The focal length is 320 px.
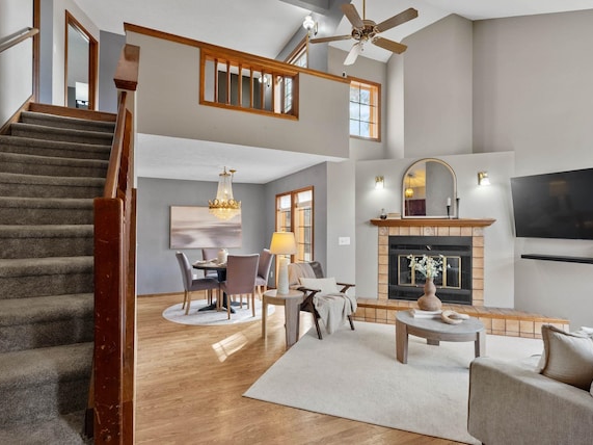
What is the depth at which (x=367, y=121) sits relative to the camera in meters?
5.62

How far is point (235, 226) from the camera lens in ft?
23.7

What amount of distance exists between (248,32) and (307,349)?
18.5 feet

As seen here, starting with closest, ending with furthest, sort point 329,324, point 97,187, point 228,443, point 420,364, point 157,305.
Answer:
point 228,443 → point 97,187 → point 420,364 → point 329,324 → point 157,305

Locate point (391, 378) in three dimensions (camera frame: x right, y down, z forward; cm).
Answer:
(88, 145, 296)

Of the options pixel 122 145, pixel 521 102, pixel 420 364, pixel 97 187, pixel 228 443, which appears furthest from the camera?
pixel 521 102

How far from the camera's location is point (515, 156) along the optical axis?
467 centimetres

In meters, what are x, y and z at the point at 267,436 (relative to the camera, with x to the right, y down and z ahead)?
(-0.20, 1.45, 2.15)

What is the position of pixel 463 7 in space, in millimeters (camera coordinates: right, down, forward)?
(2496, -3206, 4782)

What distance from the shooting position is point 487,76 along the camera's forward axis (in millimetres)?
5020

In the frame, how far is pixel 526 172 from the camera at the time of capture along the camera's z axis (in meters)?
4.60

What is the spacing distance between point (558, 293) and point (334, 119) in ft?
12.8

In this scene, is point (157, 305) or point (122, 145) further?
point (157, 305)

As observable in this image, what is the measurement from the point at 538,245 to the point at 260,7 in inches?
222

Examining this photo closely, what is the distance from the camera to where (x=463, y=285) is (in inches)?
190

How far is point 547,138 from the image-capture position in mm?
4500

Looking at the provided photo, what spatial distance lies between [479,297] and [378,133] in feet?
10.1

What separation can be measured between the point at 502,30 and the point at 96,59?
6700mm

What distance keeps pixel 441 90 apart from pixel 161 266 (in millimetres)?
6132

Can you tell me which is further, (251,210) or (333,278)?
(251,210)

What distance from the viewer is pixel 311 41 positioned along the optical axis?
362 cm

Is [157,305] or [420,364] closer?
[420,364]

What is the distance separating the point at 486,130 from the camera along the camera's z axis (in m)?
5.00
